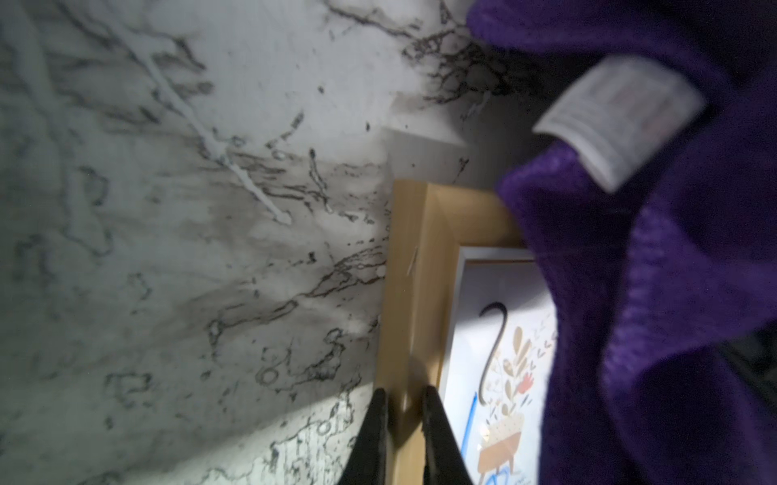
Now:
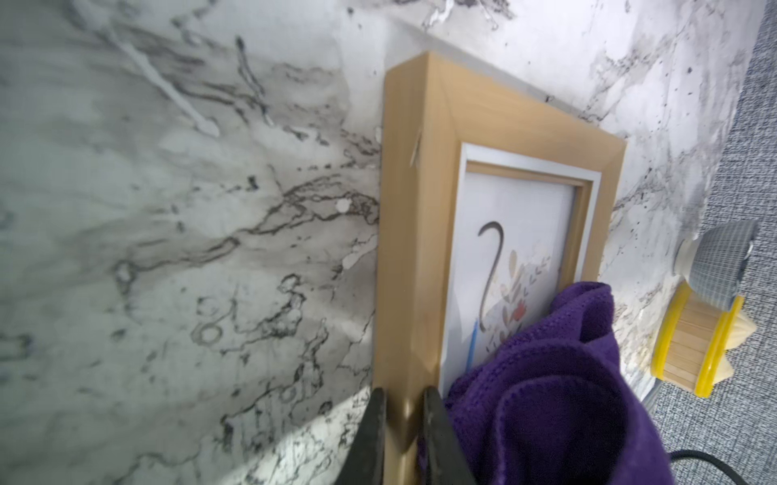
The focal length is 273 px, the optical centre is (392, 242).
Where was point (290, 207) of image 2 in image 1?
[339, 275]
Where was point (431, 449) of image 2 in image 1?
on the gripper
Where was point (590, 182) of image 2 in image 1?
hidden
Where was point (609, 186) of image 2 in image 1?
hidden
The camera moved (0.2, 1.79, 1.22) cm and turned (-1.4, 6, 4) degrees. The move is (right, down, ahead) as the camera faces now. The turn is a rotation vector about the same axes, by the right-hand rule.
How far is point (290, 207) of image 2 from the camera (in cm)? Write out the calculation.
Same point in image 1: (339, 275)
Lens distortion: small
Corrected for the turn = (339, 275) rotated by (1.4, -6, -4) degrees = (311, 274)
Shift in y = 274 - 207 = 67 px
Pixels from centre = 274 - 242 = 32 px
Depth = (focal length × move down - pixels from centre × move ahead) / shift = (273 × 1.79 - 32 × 1.22) / 67 = (488.67 - 39.04) / 67 = 449.63 / 67 = 6.7 cm
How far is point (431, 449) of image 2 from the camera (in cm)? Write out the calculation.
Same point in image 1: it moves with the camera, so can't triangulate
Depth by eye ≈ 6.7 cm
